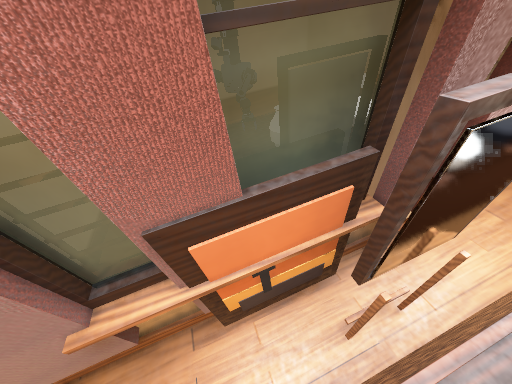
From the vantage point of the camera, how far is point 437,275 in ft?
3.259

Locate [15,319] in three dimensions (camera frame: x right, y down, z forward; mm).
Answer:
(-753, 399, 599)

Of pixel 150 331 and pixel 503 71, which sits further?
pixel 150 331

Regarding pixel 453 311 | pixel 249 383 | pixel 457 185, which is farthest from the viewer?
pixel 453 311

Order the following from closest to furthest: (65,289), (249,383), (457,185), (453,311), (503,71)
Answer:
(457,185)
(65,289)
(503,71)
(249,383)
(453,311)

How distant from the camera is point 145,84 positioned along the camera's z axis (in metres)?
0.360

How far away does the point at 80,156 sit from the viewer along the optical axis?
39.4 centimetres

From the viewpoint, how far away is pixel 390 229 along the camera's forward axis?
1.830 ft

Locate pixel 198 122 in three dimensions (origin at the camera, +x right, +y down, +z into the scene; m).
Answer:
(-0.131, -0.158, 0.436)

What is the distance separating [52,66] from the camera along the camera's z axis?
30.5 centimetres

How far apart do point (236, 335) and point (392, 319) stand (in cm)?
108.5

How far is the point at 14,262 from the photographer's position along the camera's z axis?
55.9 centimetres

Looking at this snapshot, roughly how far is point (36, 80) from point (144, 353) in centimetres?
172.7

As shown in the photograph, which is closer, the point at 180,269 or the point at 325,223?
the point at 180,269

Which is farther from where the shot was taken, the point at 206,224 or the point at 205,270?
the point at 205,270

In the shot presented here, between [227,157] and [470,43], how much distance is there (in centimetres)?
78.8

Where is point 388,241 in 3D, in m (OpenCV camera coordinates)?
(0.415, 0.155, 0.599)

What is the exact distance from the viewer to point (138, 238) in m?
0.577

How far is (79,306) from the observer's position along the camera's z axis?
29.49 inches

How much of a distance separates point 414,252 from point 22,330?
4.774 feet

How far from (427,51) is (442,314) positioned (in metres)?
1.602

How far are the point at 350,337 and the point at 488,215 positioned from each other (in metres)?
1.828

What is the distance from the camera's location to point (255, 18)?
41.0 centimetres
